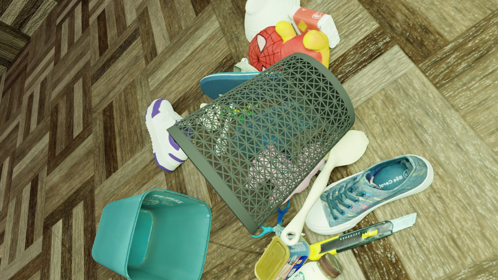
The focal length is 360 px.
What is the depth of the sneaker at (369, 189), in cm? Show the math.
Edge pixels: (306, 225), (429, 161)
Actual size across the line of sight ≈ 23.5 cm
Size in the image = √((429 − 306)² + (225 − 161)²) = 139 px
Depth = focal length × actual size / size in the image = 360 × 23.5 / 139 = 60.9 cm
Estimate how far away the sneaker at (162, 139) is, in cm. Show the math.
Edge pixels: (156, 99), (174, 170)
Actual size across the line of sight ≈ 20.5 cm
Size in the image = √((174 − 156)² + (170 − 99)²) = 73 px
Depth = focal length × actual size / size in the image = 360 × 20.5 / 73 = 101.1 cm
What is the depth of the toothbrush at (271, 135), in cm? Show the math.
Edge pixels: (246, 133), (295, 133)
Actual size across the line of sight ≈ 11.3 cm
Size in the image = 295 − 246 = 49 px
Depth = focal length × actual size / size in the image = 360 × 11.3 / 49 = 83.0 cm
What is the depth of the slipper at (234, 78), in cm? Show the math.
Edge pixels: (202, 91), (250, 64)
Actual size across the line of sight ≈ 12.1 cm
Size in the image = √((250 − 202)² + (91 − 64)²) = 55 px
Depth = focal length × actual size / size in the image = 360 × 12.1 / 55 = 79.2 cm
